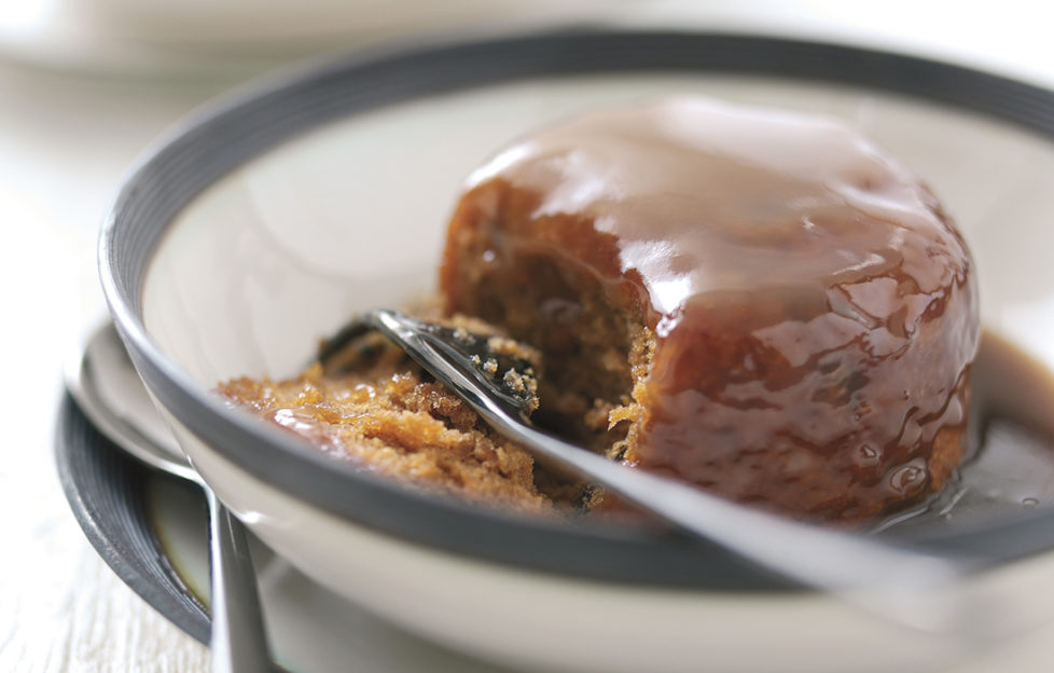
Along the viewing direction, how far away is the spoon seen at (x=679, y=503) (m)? about 0.211 m
